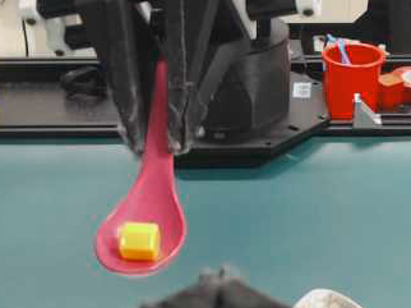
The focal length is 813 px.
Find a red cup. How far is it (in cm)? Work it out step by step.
Location: (354, 77)
Opposite edges: (323, 80), (378, 80)
Span in pixels = 378 - 323 = 55 px
Real span: about 5.5 cm
Distance = focal length * real span / span in pixels = 813 * 5.5 / 55 = 81.3 cm
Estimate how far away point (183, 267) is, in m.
0.628
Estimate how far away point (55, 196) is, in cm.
71.9
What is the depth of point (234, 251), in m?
0.646
